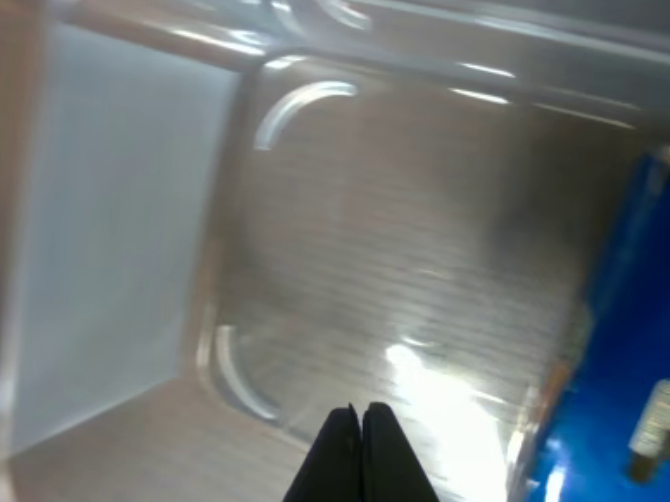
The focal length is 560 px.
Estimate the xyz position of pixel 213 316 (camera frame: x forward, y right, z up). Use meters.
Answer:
(0.173, -0.037, -0.020)

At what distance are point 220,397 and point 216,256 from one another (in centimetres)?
4.4

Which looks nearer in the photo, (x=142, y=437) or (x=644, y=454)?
(x=644, y=454)

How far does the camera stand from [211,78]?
0.495ft

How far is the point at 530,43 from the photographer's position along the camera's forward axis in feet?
0.422

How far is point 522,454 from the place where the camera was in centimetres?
14.4

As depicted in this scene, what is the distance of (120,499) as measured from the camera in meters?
0.199

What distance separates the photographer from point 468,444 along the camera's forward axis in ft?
0.488

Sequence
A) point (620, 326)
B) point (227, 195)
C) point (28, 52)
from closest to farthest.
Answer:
point (620, 326), point (227, 195), point (28, 52)

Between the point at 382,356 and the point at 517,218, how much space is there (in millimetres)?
52

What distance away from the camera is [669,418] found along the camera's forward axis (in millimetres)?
100

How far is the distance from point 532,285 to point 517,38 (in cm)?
5.9

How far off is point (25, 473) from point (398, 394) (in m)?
0.155

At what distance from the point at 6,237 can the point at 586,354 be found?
7.55 inches

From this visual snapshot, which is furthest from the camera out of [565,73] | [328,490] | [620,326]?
[565,73]

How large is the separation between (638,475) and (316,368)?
3.40 inches

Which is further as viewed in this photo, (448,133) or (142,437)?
(142,437)

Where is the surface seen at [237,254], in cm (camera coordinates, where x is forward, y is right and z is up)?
(16.6, -2.8, -0.1)

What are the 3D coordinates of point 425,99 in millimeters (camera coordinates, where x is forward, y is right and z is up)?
(139, 23, 38)

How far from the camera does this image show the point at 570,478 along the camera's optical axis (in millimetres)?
108

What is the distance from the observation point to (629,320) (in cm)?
10.1

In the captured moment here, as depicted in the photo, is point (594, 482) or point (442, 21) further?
point (442, 21)

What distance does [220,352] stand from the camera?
17.3 centimetres
